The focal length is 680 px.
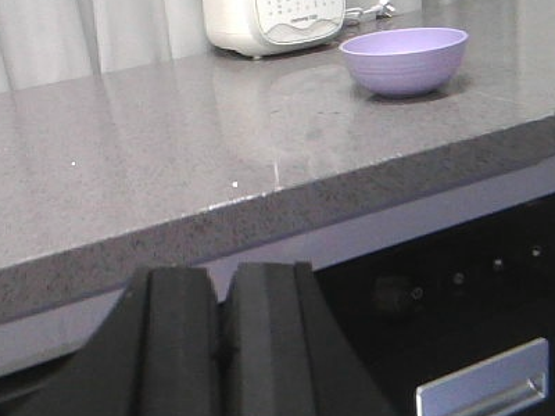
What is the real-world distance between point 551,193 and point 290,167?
281 mm

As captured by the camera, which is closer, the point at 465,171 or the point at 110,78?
the point at 465,171

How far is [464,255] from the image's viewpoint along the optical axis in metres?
0.689

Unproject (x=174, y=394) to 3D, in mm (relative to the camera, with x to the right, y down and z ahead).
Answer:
(-13, 23, 89)

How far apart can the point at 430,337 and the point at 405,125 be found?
0.208 metres

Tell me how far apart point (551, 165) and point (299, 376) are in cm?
66.4

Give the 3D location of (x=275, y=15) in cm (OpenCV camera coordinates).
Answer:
(-0.2, -28.4, 99.6)

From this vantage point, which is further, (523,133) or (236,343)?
(523,133)

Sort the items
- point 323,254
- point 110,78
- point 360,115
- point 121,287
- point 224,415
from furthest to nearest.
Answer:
point 110,78
point 360,115
point 323,254
point 121,287
point 224,415

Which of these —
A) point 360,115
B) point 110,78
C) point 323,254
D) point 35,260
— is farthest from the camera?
point 110,78

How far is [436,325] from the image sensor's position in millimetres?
700

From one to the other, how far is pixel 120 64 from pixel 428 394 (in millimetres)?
704

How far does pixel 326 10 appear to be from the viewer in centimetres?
102.8

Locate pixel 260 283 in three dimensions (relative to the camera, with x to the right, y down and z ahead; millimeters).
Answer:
(-3, 12, 111)

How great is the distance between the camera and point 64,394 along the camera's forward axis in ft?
0.275

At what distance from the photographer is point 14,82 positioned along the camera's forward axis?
1069mm

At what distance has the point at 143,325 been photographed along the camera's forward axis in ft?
0.330

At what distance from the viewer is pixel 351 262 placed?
631mm

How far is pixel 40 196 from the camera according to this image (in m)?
0.604

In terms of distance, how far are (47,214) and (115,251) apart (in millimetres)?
88

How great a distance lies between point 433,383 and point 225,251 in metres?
0.288

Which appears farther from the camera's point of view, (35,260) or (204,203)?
(204,203)

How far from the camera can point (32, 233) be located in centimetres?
53.0
